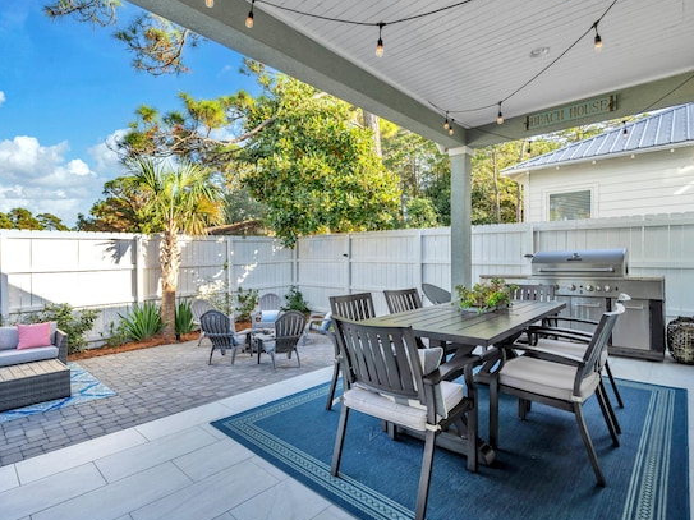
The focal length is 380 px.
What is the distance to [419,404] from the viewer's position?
7.13 feet

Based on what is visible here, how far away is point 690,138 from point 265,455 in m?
7.41

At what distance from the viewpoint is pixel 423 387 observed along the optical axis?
2.07 m

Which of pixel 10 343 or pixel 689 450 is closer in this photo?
pixel 689 450

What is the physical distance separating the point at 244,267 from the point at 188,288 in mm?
1241

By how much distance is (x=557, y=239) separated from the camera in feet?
18.3

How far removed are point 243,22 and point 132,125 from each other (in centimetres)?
557

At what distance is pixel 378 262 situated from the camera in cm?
743

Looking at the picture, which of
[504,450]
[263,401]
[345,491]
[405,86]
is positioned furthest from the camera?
[405,86]

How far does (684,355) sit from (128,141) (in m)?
9.17

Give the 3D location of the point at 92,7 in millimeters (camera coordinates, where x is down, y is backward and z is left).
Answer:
(-3454, -5079, 3472)

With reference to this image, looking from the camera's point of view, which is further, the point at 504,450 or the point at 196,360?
the point at 196,360

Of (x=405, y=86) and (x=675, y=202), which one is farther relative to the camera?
(x=675, y=202)

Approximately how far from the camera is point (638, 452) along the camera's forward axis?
2619 millimetres

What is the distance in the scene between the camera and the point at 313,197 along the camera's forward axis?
22.8 feet

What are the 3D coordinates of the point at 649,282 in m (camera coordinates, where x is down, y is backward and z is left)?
(0.27, -4.52, -3.60)

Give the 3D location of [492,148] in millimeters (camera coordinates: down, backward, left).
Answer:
(-4089, -13814, -5335)

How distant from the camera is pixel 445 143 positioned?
557 cm

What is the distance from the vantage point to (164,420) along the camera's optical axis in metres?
3.28

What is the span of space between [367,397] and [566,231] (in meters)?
4.55

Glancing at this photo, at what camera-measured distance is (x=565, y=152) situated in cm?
739

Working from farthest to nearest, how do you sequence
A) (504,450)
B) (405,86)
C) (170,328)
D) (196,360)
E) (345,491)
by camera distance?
1. (170,328)
2. (196,360)
3. (405,86)
4. (504,450)
5. (345,491)

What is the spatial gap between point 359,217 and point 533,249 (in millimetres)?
3273
